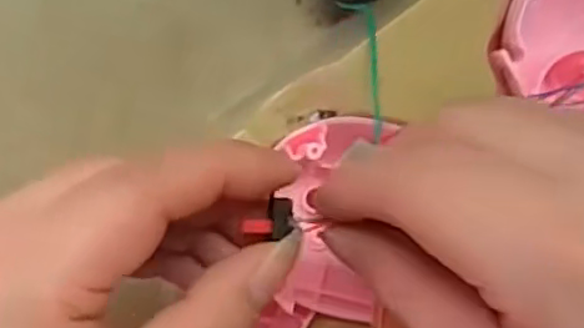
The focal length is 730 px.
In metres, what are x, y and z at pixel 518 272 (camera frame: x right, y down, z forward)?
(0.038, 0.019, 0.128)

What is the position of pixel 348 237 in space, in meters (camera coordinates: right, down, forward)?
(0.013, 0.018, 0.175)

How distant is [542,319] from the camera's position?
0.417 ft

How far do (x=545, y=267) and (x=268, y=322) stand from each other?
0.423 feet

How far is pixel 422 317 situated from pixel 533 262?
0.132 ft

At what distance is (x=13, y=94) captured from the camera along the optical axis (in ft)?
0.784

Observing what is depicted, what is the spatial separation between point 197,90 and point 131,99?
2.3 cm

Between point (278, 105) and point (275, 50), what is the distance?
4.4 cm

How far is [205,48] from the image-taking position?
254mm

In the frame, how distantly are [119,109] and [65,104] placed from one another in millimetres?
18

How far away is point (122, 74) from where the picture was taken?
0.819ft

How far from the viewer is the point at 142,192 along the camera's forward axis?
0.480 feet

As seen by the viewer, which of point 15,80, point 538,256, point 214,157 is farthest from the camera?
point 15,80

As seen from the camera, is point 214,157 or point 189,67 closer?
point 214,157

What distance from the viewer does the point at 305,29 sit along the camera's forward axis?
260 millimetres

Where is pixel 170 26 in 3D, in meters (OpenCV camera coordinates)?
(-0.043, -0.048, 0.252)

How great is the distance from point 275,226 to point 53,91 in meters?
0.112

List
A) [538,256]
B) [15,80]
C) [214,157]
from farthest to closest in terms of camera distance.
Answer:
[15,80]
[214,157]
[538,256]

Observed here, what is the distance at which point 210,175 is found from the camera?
154 millimetres

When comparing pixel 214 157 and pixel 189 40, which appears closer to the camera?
pixel 214 157

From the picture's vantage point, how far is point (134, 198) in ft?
0.477

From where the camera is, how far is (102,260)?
14.2cm
